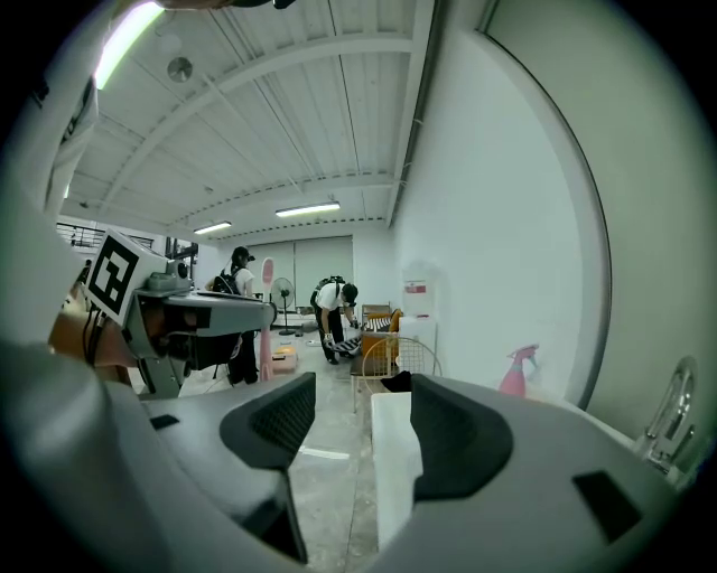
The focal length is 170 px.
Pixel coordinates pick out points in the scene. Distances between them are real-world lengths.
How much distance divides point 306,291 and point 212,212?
9.414 feet

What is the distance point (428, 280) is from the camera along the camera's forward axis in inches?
53.55

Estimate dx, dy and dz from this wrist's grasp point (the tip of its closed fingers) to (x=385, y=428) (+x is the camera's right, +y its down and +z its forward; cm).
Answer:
(7.9, 32.9, 28.2)

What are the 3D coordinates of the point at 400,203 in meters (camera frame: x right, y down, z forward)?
(0.765, -1.653, 2.942)

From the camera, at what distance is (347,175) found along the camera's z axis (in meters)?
2.425

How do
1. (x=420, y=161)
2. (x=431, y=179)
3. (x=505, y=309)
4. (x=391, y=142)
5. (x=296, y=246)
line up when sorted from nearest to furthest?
1. (x=505, y=309)
2. (x=431, y=179)
3. (x=420, y=161)
4. (x=391, y=142)
5. (x=296, y=246)

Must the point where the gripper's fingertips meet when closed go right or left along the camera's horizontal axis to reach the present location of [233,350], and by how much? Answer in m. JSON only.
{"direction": "left", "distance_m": 0.149}

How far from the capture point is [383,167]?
224.3 centimetres

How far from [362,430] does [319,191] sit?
324.4cm

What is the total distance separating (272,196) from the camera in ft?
8.273

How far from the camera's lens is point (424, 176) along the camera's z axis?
148.1cm

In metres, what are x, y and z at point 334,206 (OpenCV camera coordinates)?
(-0.447, -1.465, 2.749)

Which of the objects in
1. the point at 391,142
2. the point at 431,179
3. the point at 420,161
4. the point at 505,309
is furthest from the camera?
the point at 391,142

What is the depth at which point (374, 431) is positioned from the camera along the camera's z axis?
1.243 ft

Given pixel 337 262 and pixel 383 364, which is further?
pixel 337 262

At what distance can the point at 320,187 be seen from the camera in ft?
8.208

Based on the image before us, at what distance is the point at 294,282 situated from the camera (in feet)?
13.736

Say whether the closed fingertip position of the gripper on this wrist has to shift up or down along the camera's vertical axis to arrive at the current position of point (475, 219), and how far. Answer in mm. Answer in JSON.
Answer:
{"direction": "up", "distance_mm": 415}

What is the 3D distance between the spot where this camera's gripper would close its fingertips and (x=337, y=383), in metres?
2.130

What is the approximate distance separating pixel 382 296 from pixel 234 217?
13.575 feet

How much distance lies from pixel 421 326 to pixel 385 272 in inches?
114.36

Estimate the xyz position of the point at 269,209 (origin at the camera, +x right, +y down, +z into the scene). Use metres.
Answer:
(-2.012, -1.792, 3.283)

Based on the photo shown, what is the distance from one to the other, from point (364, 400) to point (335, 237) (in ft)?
11.687

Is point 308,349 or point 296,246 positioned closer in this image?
point 308,349

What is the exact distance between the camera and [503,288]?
22.01 inches

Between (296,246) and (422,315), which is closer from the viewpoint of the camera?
(422,315)

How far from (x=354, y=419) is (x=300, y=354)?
1803 mm
